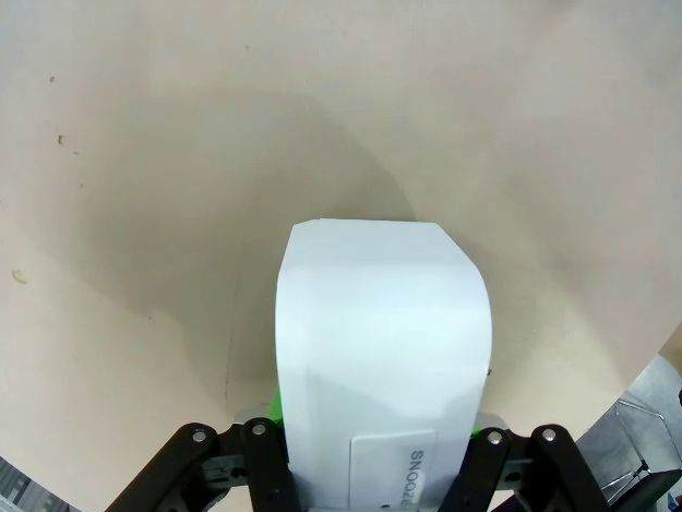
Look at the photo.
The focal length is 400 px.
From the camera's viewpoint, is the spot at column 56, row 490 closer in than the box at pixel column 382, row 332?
no
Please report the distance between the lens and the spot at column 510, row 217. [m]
around 0.140 meters
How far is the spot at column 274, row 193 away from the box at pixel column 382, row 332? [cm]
around 7.6 centimeters
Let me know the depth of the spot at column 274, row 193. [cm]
around 13.8 centimeters
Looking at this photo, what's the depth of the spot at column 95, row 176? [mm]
around 134 millimeters
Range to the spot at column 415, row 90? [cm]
around 12.4 centimeters
